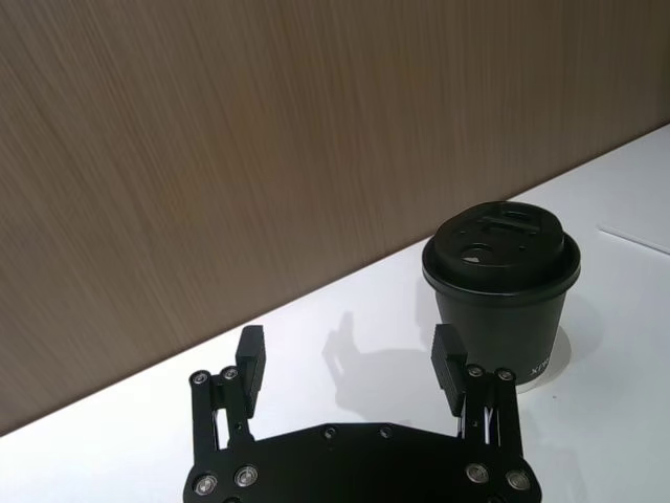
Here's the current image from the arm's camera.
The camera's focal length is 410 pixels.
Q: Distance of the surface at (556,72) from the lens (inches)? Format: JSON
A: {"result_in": 18.4}
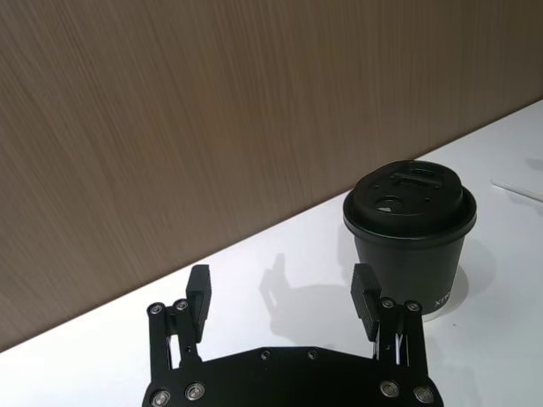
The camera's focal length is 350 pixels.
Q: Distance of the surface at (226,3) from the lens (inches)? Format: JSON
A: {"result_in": 12.5}
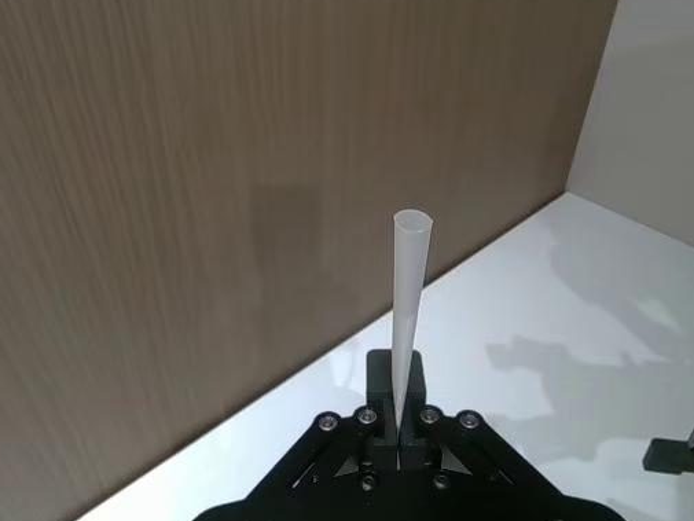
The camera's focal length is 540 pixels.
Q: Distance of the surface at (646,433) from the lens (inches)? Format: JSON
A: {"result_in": 18.0}
